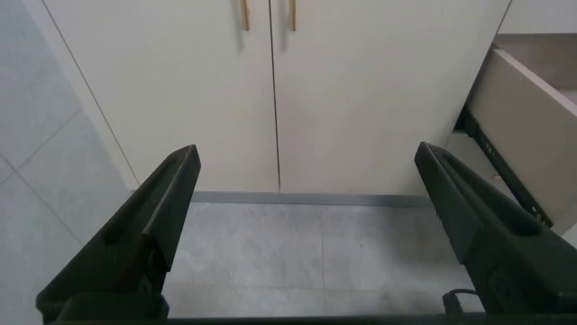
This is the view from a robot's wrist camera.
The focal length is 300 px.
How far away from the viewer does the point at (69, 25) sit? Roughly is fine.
~54 centimetres.

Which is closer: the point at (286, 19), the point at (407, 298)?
The point at (286, 19).

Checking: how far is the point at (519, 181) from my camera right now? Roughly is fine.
~52 centimetres.

